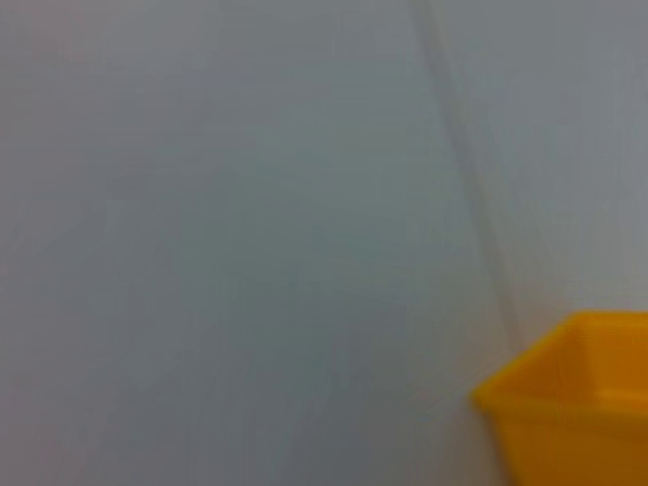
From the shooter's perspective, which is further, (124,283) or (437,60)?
(437,60)

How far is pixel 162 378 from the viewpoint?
1.020 ft

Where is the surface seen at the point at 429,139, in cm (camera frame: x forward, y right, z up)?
(45.8, 6.7, 6.6)

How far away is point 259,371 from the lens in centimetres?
34.5

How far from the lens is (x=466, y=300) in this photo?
466mm

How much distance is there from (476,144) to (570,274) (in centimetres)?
14.5

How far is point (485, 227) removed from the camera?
489 millimetres

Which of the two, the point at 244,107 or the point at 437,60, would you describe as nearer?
the point at 244,107

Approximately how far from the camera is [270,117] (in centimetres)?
36.8

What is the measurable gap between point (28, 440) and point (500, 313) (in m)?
0.323

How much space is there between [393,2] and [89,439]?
0.312 meters

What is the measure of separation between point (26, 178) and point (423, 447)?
26.7 cm

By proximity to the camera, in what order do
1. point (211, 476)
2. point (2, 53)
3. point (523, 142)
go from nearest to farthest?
point (2, 53)
point (211, 476)
point (523, 142)

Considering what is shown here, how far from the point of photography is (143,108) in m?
0.319

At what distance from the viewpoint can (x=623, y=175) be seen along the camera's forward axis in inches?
25.33

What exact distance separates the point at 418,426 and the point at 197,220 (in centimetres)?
18.8

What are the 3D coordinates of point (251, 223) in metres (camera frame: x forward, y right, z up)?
(0.352, -0.036, 0.010)

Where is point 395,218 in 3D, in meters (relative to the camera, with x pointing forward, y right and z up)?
(0.426, 0.043, 0.015)

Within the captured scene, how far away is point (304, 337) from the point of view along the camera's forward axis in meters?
0.367

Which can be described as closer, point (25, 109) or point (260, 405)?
point (25, 109)

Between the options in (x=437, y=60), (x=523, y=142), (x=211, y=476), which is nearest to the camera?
(x=211, y=476)

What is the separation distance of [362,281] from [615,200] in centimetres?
32.9

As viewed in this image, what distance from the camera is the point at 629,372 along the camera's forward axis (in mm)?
481
